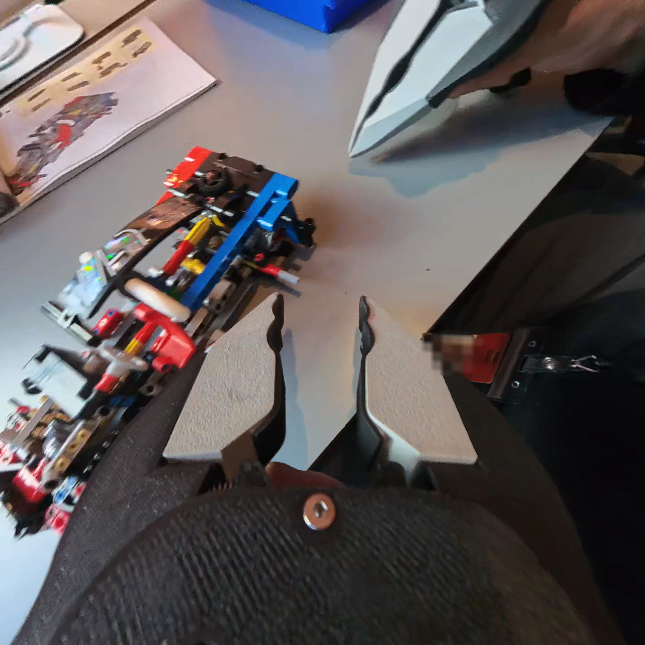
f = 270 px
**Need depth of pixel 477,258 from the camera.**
Roughly 19 cm.

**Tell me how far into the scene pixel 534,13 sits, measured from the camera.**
Around 13 cm.

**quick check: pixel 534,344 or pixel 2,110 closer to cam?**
Pixel 534,344, it seems.

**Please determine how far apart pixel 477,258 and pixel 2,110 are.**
Just about 57 cm.

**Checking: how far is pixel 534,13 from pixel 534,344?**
approx 18 cm

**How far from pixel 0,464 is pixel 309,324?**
Looks like 23 cm.

